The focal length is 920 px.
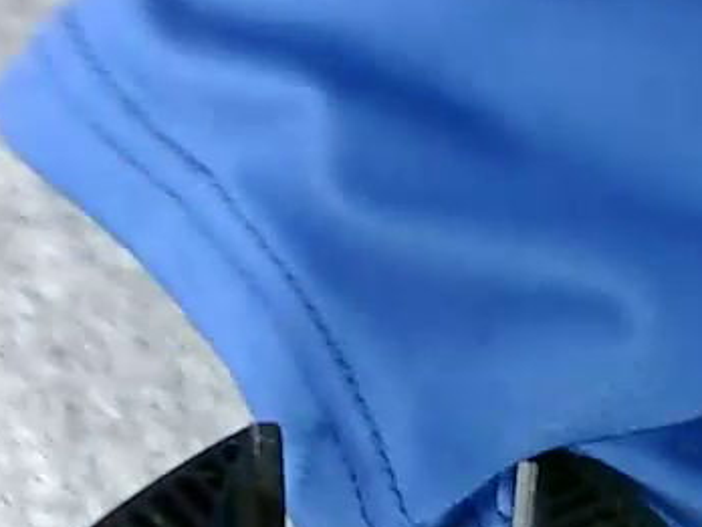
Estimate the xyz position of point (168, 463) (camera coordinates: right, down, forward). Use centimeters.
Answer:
(-3.1, 3.4, 15.2)

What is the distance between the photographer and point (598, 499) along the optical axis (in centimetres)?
11.2

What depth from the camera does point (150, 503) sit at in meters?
0.109

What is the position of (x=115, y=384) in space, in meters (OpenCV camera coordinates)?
(-0.039, 0.020, 0.152)

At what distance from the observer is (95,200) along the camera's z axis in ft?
0.451

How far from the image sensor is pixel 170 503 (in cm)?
10.9

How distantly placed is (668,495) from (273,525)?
0.052 m

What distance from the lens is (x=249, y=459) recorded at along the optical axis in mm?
119

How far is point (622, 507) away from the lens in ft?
0.360

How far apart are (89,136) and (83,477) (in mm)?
60

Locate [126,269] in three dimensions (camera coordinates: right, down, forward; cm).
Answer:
(-3.6, 0.1, 14.8)

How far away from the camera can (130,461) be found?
0.504 ft

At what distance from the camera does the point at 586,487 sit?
0.114 meters

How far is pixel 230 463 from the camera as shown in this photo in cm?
11.9
